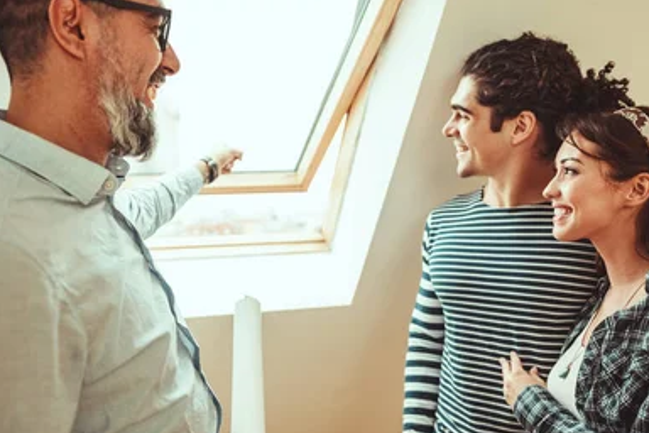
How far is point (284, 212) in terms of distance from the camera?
2062 millimetres

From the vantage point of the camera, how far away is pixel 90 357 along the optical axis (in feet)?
2.22

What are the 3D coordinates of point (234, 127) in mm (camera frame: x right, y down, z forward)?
(-324, -312, 1859)

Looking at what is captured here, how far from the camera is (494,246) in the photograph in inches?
52.5

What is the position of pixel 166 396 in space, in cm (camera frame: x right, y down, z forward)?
(-25, 28, 80)

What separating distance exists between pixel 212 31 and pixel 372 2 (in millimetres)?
474

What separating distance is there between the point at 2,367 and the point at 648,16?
1.62 m

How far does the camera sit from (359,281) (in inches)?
69.0

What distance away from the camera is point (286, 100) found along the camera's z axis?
5.97ft

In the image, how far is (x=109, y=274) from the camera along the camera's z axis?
723 millimetres

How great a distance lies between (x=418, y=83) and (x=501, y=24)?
0.23 m

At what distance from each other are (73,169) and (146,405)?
1.20 ft

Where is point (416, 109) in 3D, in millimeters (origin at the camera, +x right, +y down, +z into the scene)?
(237, -281, 1437)

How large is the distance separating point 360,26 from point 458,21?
1.15 ft

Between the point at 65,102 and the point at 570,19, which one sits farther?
the point at 570,19

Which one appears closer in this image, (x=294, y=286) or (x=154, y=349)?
(x=154, y=349)

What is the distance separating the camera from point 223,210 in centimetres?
199

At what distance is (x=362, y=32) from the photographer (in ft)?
5.15

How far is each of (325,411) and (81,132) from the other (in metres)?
1.58

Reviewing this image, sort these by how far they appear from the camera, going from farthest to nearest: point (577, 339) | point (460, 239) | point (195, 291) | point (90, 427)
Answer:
point (195, 291) > point (460, 239) > point (577, 339) > point (90, 427)

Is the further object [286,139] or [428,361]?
[286,139]

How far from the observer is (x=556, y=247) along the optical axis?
129 centimetres

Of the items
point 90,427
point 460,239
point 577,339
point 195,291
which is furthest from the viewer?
point 195,291
